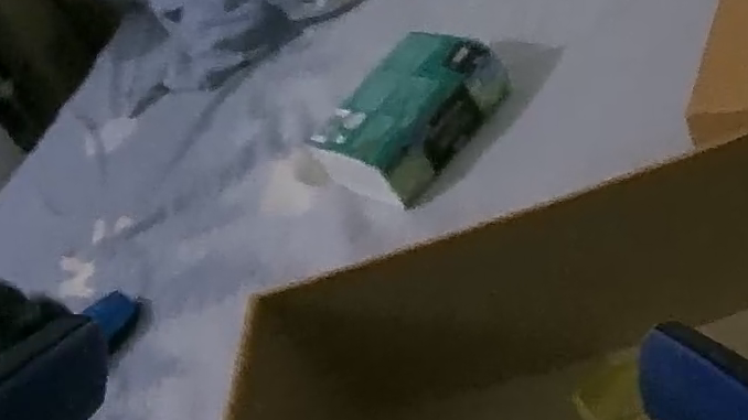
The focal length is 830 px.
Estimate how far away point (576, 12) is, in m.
0.633
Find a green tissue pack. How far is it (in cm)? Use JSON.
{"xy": [435, 92], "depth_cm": 55.4}
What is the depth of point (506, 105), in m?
0.583
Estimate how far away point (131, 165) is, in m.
0.829
